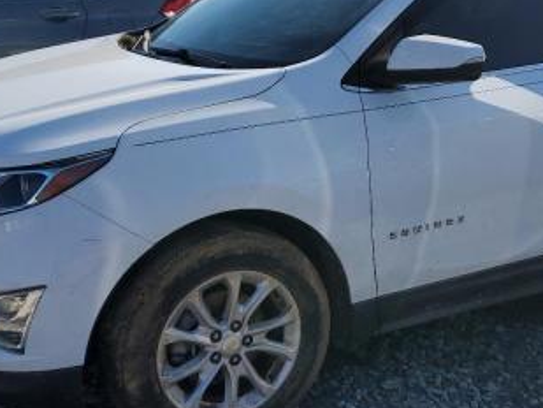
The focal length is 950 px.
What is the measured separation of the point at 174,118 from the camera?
3.09 m

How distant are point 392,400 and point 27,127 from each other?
172 cm

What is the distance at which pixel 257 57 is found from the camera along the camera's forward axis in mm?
3553

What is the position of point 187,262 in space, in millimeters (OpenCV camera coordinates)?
(-269, 190, 3078)

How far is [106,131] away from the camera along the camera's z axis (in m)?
3.01

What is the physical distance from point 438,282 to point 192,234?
3.46 feet

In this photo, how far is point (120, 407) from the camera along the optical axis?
315 centimetres

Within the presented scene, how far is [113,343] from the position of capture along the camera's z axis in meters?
3.06

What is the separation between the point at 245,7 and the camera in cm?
407

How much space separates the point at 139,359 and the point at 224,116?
32.7 inches

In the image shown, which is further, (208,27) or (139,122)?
(208,27)

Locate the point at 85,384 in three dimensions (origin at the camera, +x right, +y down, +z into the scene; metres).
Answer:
(-0.61, 0.59, 3.17)

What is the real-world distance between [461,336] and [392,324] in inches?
30.6

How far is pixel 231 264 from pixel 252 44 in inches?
38.2

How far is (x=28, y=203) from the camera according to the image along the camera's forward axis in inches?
115

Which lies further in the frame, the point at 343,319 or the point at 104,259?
the point at 343,319

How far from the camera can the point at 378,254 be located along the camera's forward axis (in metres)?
3.44

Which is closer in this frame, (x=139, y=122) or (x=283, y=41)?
(x=139, y=122)

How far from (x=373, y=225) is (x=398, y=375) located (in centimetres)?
82

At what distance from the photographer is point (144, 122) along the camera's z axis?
306 centimetres

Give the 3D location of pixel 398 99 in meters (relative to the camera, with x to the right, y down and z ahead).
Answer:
(0.46, -0.38, 3.40)
